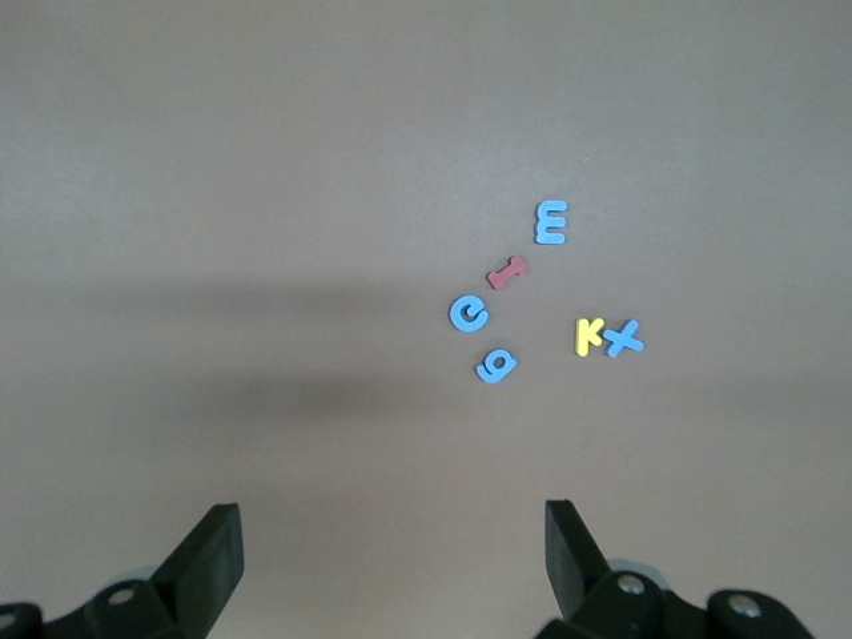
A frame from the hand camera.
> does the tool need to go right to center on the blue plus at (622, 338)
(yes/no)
Yes.
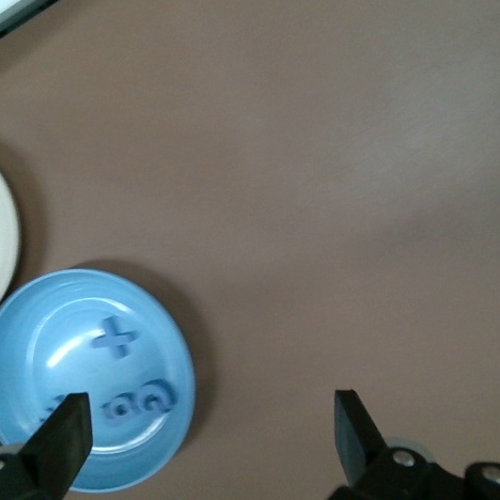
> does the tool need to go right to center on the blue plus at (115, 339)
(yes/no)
No.
